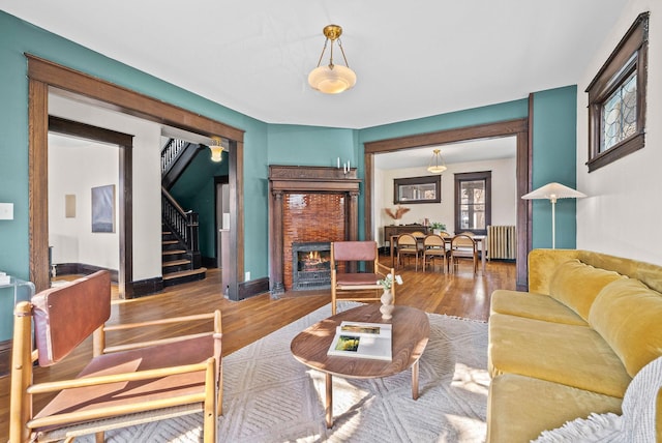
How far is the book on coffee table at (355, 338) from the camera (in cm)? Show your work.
Endpoints: (329, 347), (392, 353)
Real size ≈ 38.0 cm
Apparent size = √((392 − 329)² + (353 − 347)²) = 63 px
Focal length ≈ 290 px
Distance = focal length × real size / apparent size = 290 × 38.0 / 63 = 174.9 cm
